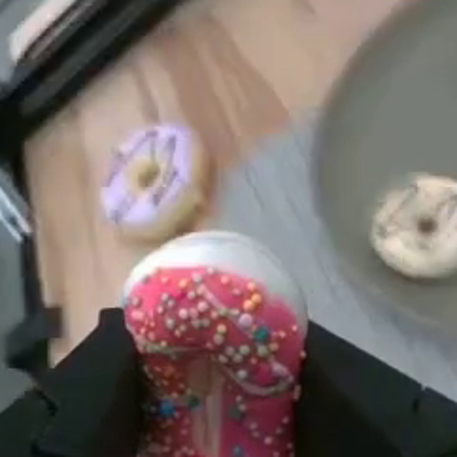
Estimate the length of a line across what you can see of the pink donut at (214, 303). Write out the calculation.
Actual size ≈ 2.2 cm
Edge pixels: (148, 389), (297, 389)
Apparent size = 297 - 148 = 149 px
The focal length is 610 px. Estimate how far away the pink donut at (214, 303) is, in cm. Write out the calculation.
Distance from the camera = focal length × actual size / apparent size = 610 × 2.2 / 149 = 9.0 cm
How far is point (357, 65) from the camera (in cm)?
33.9
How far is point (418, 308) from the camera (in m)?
0.269
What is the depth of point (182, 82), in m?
0.467
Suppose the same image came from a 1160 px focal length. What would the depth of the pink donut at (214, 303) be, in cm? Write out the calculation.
Distance from the camera = focal length × actual size / apparent size = 1160 × 2.2 / 149 = 17.1 cm
